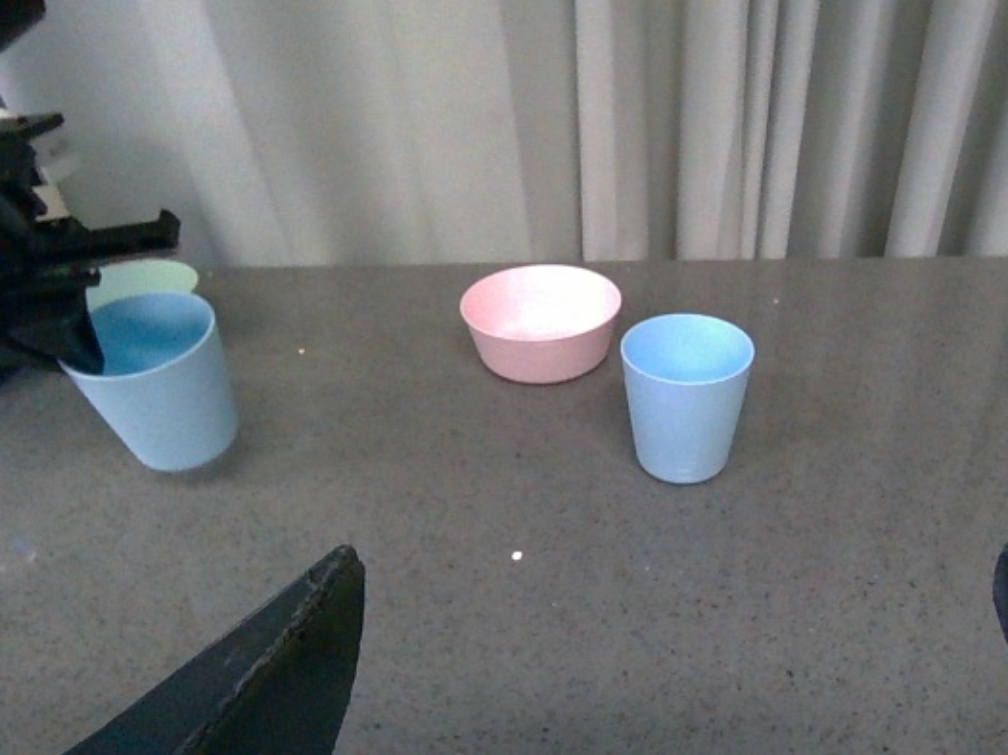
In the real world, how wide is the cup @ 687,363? Approximately 6.5 cm.
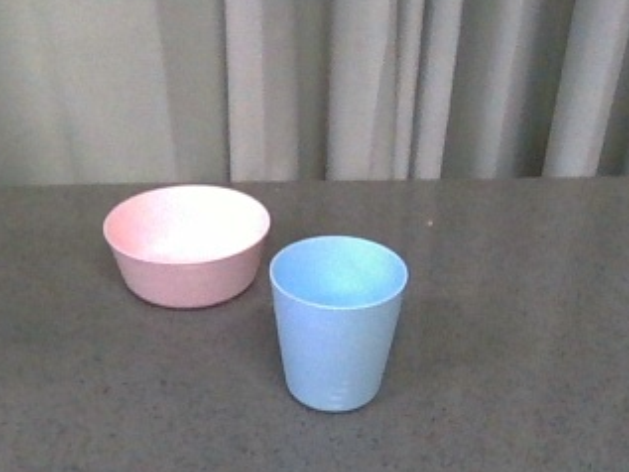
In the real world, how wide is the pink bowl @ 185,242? Approximately 11.4 cm.
